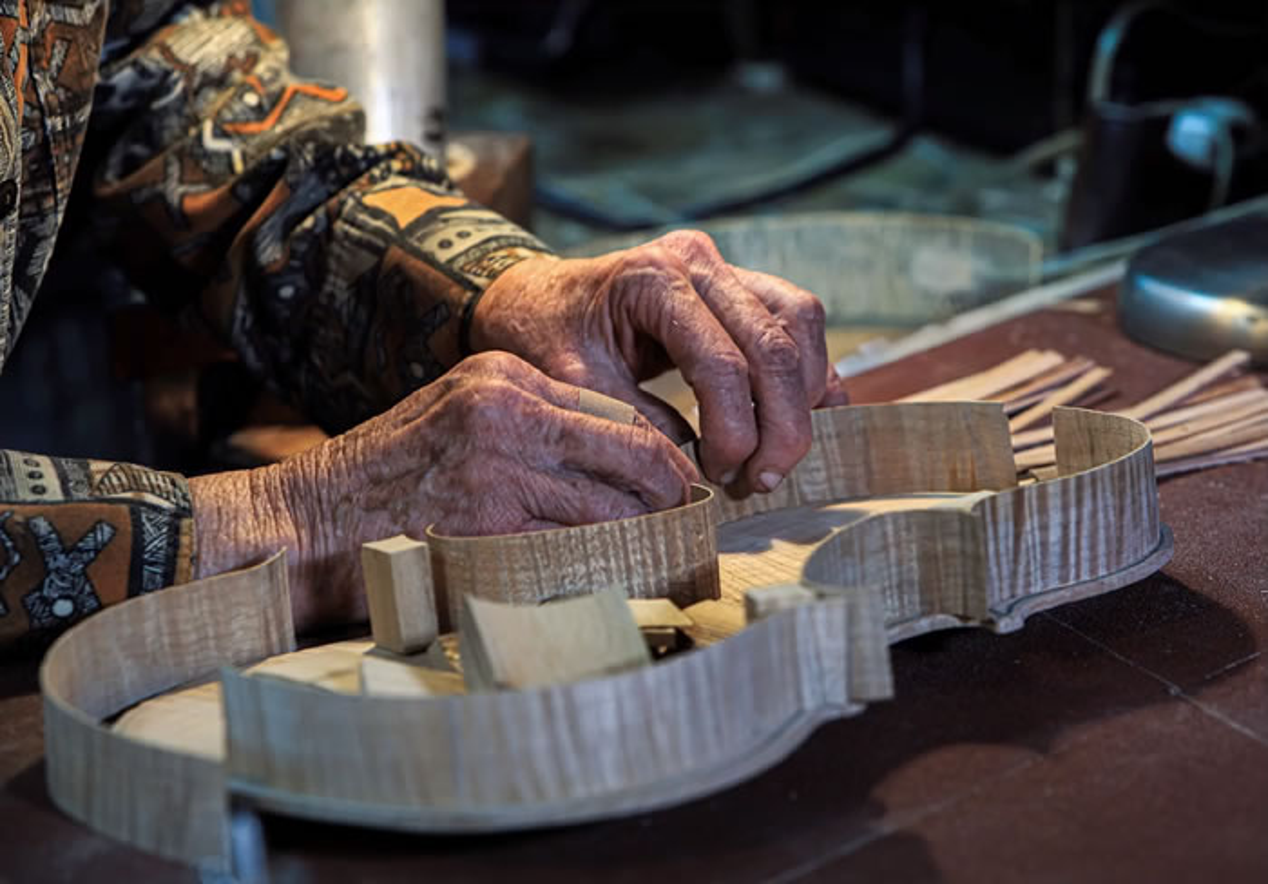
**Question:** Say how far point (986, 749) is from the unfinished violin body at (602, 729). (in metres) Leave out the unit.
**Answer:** 0.125

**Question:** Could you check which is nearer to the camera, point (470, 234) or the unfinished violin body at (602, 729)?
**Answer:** unfinished violin body at (602, 729)

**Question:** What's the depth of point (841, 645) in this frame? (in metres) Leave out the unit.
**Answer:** 0.616

